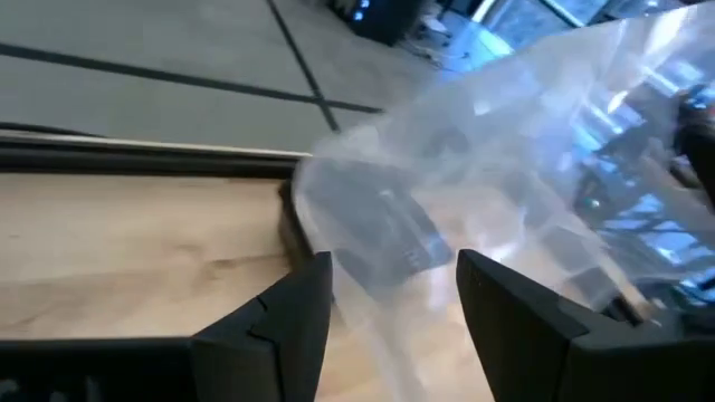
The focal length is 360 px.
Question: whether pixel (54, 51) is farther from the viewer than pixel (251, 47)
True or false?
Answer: False.

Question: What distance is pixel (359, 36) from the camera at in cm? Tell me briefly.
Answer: Approximately 331 centimeters.

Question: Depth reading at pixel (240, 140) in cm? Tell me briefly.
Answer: About 168 centimeters from the camera.

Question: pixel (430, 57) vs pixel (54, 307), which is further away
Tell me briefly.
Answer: Pixel (430, 57), it's more distant.

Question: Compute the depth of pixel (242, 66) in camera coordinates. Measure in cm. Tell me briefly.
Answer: It's roughly 208 centimeters from the lens.

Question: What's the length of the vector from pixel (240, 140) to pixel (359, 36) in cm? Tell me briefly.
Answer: Around 212 centimeters.

